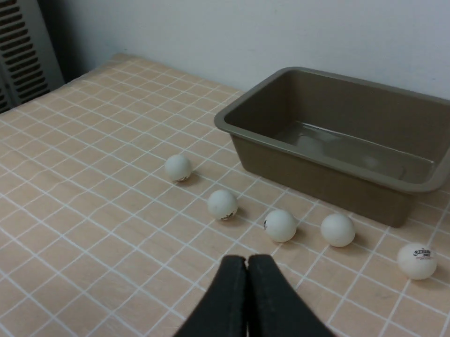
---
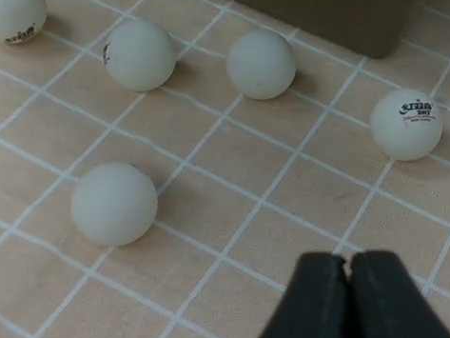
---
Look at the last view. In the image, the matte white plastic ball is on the left.
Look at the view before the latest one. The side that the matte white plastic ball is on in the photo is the right.
